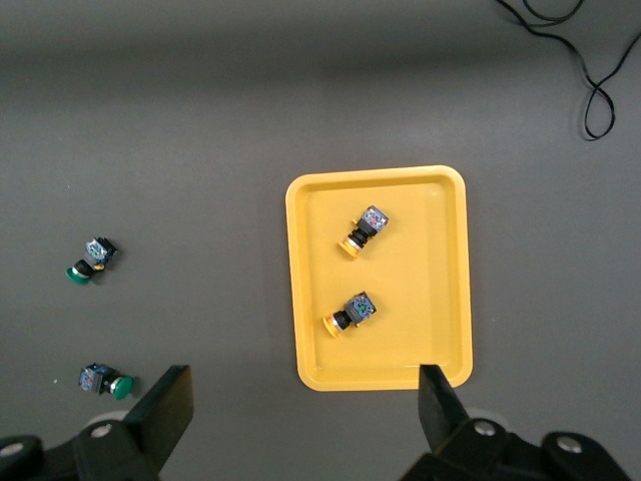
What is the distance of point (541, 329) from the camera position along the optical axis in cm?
58.5

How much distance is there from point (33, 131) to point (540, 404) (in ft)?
3.068

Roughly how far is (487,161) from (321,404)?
460 millimetres

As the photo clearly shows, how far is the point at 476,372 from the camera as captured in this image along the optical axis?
598 millimetres

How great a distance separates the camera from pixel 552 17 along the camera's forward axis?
55.9 centimetres

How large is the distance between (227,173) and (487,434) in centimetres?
57.7

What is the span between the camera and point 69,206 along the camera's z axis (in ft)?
2.134

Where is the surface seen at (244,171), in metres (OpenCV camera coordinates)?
(-0.125, -0.112, 0.617)

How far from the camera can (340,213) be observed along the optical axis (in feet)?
1.983

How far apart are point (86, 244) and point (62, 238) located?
45mm

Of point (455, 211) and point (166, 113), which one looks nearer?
point (455, 211)

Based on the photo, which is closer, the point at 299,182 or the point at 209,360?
the point at 299,182

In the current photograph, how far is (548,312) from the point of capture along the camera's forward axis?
58.2 cm

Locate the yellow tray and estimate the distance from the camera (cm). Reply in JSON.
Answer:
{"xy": [431, 252], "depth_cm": 59.5}

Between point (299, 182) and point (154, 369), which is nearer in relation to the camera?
point (299, 182)

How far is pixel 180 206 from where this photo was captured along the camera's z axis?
2.069 feet

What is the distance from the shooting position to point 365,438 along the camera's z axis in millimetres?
622

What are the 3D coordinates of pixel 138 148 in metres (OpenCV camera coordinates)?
(-0.303, -0.153, 0.633)
